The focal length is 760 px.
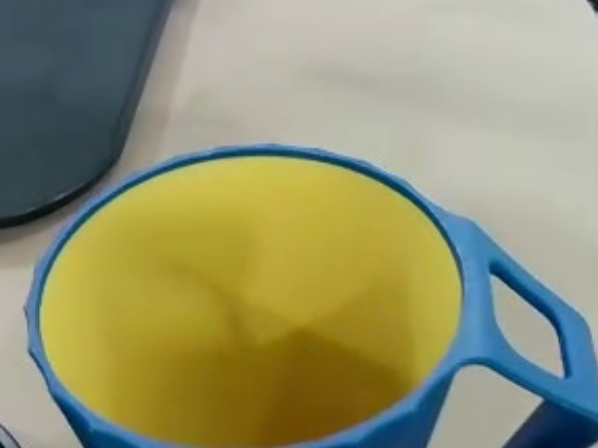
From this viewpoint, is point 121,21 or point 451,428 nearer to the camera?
point 451,428

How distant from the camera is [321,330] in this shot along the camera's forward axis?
179 mm

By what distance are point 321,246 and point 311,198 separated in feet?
0.039

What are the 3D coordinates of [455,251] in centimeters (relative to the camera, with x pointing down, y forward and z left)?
(0.5, 13.4, -2.8)

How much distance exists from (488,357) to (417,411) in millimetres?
16

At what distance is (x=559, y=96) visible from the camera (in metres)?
0.402

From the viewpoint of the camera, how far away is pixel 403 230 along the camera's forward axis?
0.149 meters

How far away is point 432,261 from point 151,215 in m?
0.059

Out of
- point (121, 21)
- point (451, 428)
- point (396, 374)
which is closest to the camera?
point (396, 374)

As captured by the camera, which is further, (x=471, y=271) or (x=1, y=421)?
(x=1, y=421)

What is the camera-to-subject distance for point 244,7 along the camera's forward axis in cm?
49.3

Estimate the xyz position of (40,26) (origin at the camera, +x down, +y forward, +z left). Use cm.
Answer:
(-13.8, 48.6, 17.6)

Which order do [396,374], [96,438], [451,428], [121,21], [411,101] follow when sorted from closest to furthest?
[96,438]
[396,374]
[451,428]
[411,101]
[121,21]

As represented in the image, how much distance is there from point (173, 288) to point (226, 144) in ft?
0.690

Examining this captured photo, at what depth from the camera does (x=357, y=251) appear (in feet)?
0.529

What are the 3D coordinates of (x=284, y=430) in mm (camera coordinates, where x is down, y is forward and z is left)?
(58, 206, 4)

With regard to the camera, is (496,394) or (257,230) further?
(496,394)

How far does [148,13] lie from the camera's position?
1.601 ft

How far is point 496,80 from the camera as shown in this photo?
1.356 feet

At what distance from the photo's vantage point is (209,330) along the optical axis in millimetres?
179

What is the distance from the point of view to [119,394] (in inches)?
6.11

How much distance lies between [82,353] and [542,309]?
9.1cm

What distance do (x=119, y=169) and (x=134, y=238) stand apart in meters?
0.210
